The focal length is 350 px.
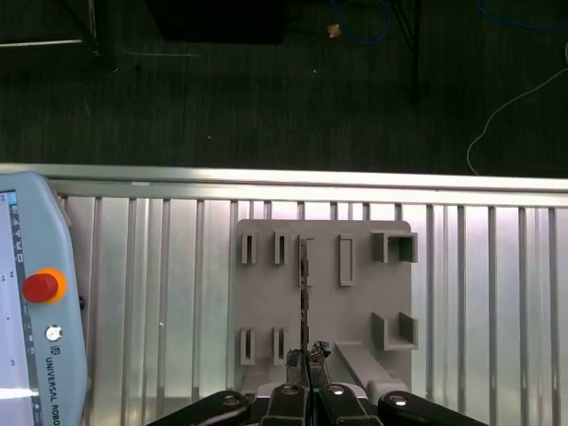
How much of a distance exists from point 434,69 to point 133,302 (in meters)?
1.314

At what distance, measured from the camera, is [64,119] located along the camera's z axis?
3.888 ft

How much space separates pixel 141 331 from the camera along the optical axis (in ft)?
1.323

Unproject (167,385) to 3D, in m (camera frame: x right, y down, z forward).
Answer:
(-0.133, 0.193, 0.402)

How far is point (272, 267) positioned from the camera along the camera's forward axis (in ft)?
1.341

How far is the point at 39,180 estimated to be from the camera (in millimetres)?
367

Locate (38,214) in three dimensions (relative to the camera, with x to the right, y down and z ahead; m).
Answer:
(-0.255, -0.004, 0.364)

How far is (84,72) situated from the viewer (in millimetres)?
1199

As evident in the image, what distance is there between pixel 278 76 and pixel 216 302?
40.13 inches

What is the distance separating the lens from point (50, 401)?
35.9cm

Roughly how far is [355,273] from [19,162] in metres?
1.257

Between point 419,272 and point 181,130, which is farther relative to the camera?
point 181,130

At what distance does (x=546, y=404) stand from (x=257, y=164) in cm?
97.6

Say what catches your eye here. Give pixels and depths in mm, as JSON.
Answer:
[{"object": "grey fixture", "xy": [364, 303], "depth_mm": 412}]

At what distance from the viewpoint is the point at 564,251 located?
0.436m

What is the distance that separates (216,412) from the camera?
0.095m

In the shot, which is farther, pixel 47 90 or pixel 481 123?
pixel 481 123

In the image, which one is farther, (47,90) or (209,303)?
(47,90)
